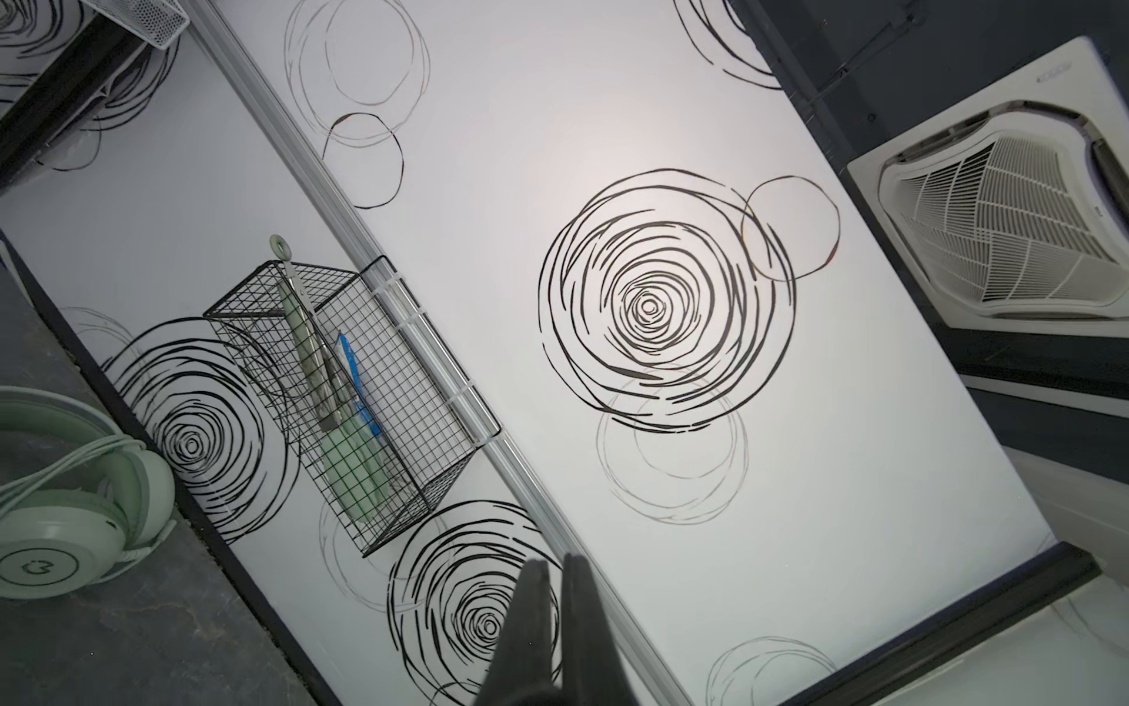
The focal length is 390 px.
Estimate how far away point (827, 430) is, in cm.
50.7
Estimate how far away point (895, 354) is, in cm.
49.1
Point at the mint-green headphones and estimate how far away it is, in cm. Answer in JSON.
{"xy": [107, 538], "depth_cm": 38.9}
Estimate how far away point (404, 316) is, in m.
0.508
